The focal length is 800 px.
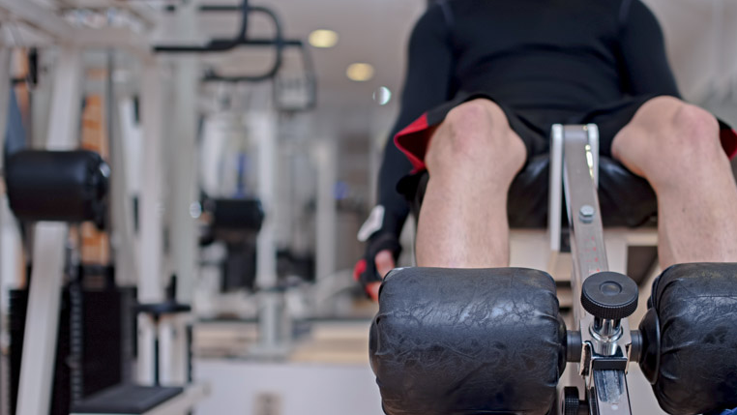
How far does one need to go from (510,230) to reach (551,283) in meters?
0.40

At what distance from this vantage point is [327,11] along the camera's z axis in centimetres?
428

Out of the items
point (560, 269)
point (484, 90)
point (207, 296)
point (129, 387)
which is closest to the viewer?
point (560, 269)

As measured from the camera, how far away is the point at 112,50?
6.94 feet

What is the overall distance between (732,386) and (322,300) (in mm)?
3623

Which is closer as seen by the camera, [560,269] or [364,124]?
[560,269]

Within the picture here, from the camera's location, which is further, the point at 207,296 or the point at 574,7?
the point at 207,296

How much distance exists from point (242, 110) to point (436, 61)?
265cm

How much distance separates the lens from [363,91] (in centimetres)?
462

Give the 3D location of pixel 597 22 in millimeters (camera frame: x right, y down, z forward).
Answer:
(393, -317, 1356)

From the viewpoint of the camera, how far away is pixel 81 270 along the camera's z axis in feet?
7.01

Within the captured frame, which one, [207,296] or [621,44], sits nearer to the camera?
[621,44]

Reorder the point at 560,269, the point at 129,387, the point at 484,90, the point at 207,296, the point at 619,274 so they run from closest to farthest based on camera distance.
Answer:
1. the point at 619,274
2. the point at 560,269
3. the point at 484,90
4. the point at 129,387
5. the point at 207,296

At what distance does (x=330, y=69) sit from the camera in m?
4.68

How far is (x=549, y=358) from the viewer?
2.21 feet

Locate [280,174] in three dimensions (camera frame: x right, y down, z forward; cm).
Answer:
(-46, -17, 421)

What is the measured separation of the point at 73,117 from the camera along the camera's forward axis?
1.72 metres

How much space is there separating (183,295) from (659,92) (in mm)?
1368

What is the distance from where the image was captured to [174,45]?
71.5 inches

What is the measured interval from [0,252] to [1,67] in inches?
16.0

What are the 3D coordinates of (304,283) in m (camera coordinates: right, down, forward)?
(-0.33, 0.40, 4.12)

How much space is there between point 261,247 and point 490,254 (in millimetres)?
2693

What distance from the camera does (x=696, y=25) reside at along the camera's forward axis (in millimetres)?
4440
